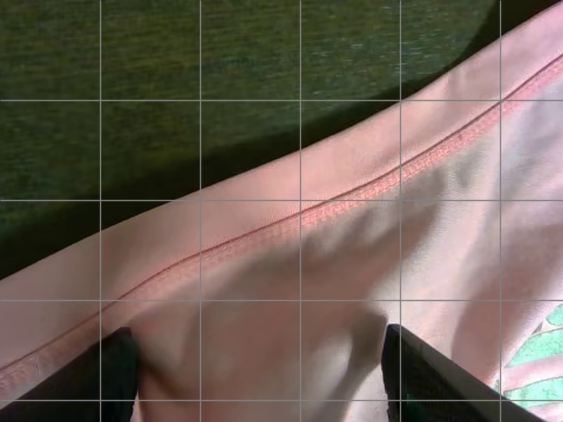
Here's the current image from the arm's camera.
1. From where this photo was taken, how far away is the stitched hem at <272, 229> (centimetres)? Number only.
9.9
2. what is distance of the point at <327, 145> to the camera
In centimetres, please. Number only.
10.2
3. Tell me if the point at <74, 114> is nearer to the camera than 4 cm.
No
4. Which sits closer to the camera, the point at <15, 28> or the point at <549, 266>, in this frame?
point at <15, 28>
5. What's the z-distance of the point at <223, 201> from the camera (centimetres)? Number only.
9.5
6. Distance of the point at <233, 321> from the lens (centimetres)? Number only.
9.9
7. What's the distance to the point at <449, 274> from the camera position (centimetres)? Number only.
11.6
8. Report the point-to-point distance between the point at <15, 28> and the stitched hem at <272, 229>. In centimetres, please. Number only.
7.6
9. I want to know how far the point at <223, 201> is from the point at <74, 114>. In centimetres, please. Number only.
4.1
